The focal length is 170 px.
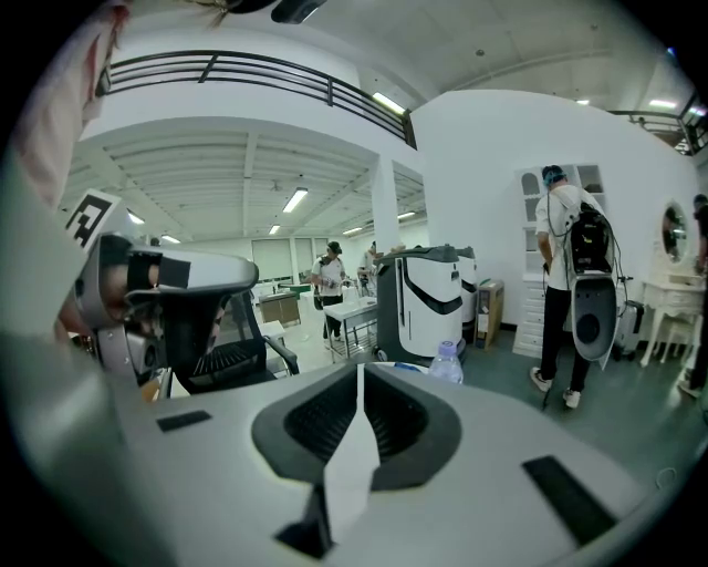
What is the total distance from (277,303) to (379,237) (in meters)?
2.540

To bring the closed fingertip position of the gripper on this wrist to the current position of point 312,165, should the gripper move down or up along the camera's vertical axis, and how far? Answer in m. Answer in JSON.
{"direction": "up", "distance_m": 1.827}

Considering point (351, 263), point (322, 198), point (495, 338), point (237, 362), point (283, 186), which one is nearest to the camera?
point (237, 362)

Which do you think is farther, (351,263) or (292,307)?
(351,263)

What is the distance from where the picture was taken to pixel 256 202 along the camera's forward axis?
2.993 meters

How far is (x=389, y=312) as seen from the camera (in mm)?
1373

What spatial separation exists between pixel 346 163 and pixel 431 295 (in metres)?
2.368

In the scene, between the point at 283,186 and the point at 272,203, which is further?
the point at 272,203

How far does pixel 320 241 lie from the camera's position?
17.174ft

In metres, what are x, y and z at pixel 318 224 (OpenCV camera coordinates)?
(-1.375, -1.851, 5.110)

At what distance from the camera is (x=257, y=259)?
4843 millimetres

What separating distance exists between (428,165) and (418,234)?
9.233ft

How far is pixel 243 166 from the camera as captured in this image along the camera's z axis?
173.8cm

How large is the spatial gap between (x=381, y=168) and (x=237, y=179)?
2.173 m

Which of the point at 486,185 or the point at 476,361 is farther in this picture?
the point at 486,185

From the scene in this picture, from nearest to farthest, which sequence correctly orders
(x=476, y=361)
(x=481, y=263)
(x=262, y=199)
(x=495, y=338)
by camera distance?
(x=476, y=361), (x=495, y=338), (x=481, y=263), (x=262, y=199)

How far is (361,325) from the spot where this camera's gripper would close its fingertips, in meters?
1.678

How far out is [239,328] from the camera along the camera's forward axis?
2.394ft

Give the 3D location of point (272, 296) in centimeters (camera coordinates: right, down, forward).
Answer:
(-181.3, 29.6, 319.1)

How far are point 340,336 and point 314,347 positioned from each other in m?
0.538

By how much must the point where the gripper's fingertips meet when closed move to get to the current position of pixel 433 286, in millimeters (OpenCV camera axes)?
(505, -23, 993)

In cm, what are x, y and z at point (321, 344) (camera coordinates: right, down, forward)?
(-62.9, 100.6, 252.8)

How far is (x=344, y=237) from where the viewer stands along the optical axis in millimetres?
5447

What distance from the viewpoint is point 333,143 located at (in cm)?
149.5

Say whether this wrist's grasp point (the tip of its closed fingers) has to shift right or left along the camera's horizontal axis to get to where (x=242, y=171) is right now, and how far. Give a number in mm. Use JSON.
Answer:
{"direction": "left", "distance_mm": 1675}

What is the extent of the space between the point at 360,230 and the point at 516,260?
4.653 meters

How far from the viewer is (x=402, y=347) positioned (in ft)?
4.209
